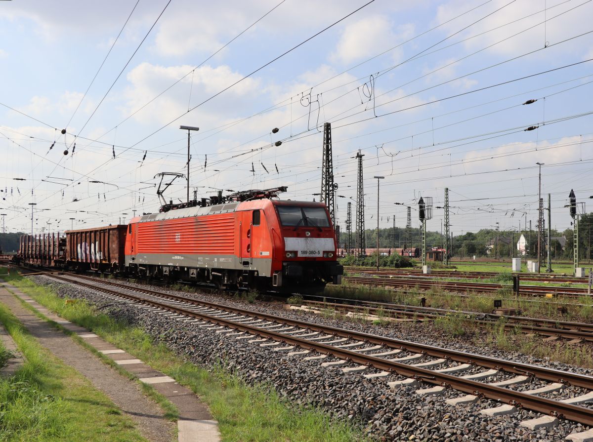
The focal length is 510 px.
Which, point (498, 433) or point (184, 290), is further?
point (184, 290)

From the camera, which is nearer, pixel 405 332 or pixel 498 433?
pixel 498 433

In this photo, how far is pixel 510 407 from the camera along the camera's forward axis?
6219 millimetres

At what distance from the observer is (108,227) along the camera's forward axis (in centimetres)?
3206

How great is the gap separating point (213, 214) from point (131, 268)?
458 inches

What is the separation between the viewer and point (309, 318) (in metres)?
14.1

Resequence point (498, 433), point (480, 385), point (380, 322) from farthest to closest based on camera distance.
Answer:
point (380, 322) → point (480, 385) → point (498, 433)

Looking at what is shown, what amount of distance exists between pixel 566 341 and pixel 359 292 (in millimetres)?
10107

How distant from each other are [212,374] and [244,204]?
10559 millimetres

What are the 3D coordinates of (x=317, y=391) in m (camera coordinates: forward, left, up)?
(6.90, -0.28, -2.31)

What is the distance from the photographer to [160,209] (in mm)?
26219

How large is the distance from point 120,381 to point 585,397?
21.5 ft

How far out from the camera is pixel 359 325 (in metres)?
12.8

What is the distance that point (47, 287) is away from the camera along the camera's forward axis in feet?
79.4

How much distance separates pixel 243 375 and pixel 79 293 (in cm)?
1540

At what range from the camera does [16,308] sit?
16797 millimetres

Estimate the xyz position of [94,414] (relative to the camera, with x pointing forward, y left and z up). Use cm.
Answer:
(602, 239, -229)

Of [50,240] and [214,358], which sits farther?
[50,240]

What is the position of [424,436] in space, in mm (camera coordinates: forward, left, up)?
(5293, -1325, -2241)

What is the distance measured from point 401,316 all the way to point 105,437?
9.67 meters

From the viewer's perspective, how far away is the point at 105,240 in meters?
32.6

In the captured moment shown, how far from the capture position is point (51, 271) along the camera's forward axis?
128ft

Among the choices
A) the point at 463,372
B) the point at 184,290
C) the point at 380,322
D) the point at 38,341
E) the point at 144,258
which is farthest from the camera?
the point at 144,258
